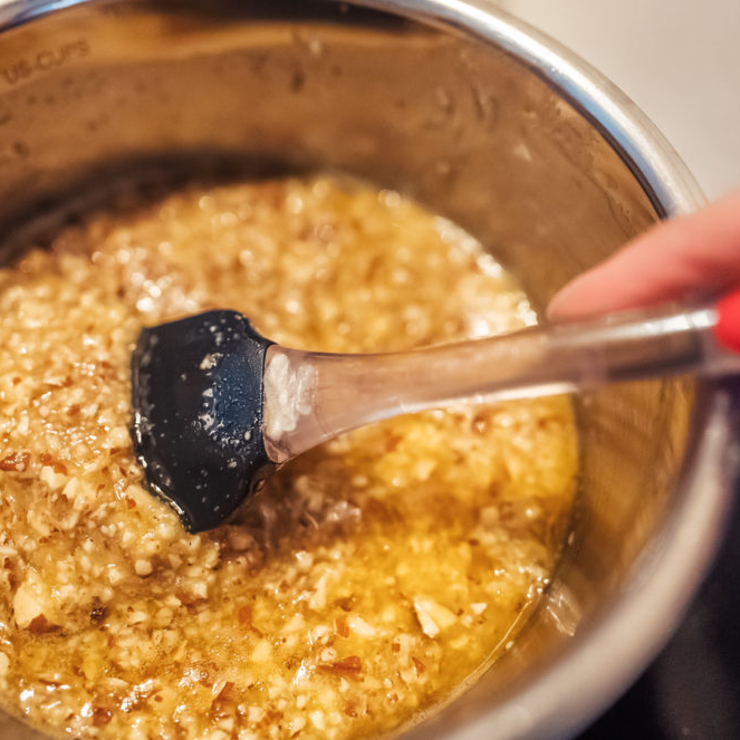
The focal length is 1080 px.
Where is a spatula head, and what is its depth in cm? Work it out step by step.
Position in the image: (201, 415)
Edge pixels: (196, 315), (203, 530)
Size in pixels = sqrt((203 - 196)^2 + (530 - 315)^2) = 215 px
Actual size: about 4.2 cm
Depth = focal length * actual size / size in pixels = 1080 * 4.2 / 215 = 21.1 cm
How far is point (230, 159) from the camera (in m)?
0.273
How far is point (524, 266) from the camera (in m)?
0.258
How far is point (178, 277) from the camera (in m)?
0.251
